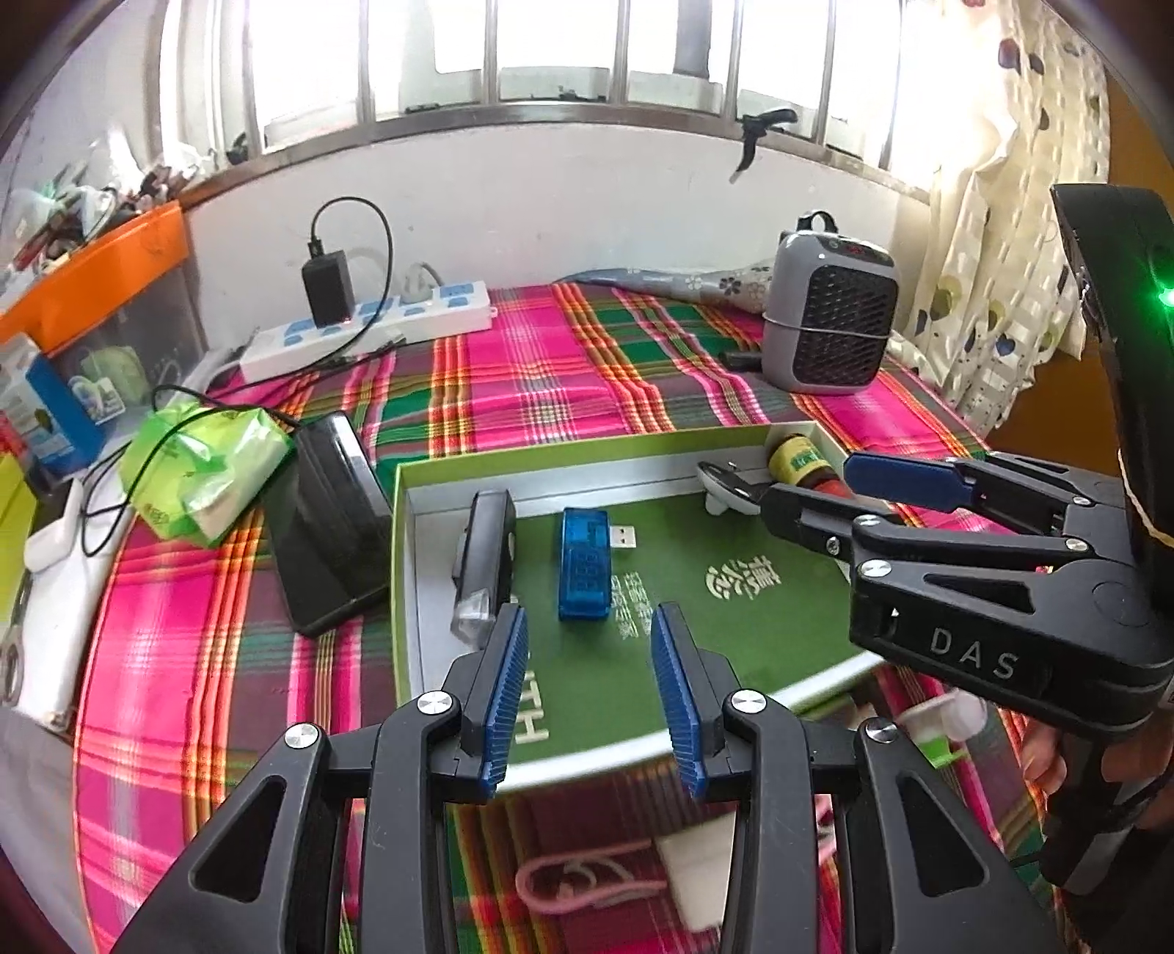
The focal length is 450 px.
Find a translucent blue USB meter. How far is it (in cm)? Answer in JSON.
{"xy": [585, 568], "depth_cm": 18.9}
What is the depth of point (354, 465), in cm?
24.6
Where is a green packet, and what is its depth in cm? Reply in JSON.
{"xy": [213, 465], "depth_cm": 19.2}
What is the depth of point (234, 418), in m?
0.223
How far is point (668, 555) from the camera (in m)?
0.215
